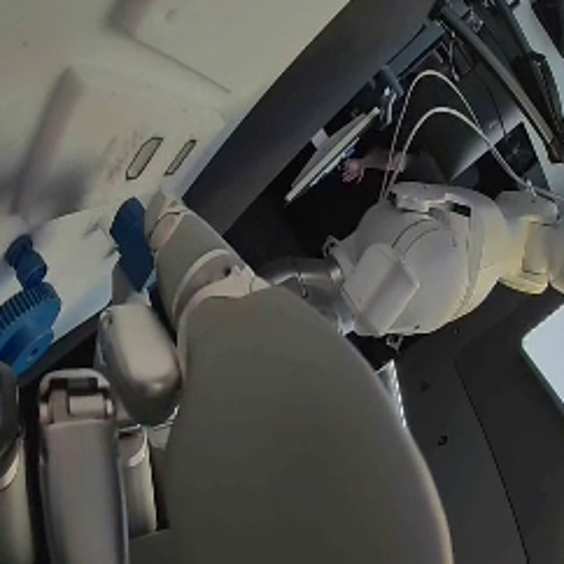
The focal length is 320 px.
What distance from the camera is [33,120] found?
7.0 centimetres

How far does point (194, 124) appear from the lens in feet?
0.508

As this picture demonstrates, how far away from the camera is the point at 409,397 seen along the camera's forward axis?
2665 mm

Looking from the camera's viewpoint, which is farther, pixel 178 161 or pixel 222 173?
pixel 222 173

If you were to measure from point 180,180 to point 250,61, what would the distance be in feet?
0.284

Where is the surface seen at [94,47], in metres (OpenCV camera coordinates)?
(-0.050, -0.058, 0.073)

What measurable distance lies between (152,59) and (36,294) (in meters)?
0.113

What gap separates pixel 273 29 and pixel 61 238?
13.7 cm

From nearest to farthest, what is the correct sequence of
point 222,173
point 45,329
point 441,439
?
point 45,329
point 222,173
point 441,439

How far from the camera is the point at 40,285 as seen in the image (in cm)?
13.6

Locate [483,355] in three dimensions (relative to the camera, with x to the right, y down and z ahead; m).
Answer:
(1.682, 0.411, 2.342)

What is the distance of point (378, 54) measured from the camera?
16.89 inches

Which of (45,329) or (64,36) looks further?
(45,329)

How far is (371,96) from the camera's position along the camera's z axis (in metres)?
1.402

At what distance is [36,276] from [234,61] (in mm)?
119

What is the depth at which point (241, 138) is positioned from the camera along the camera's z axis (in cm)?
26.6

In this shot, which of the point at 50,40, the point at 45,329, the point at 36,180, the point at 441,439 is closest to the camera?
the point at 50,40

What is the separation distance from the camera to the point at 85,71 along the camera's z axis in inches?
2.91

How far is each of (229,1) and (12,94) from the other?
77 millimetres

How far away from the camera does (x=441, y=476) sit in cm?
183.2

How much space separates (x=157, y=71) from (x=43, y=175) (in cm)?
5.2

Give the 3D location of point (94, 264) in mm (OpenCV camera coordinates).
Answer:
(-130, -13, 194)

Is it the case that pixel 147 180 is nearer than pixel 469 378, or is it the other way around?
pixel 147 180
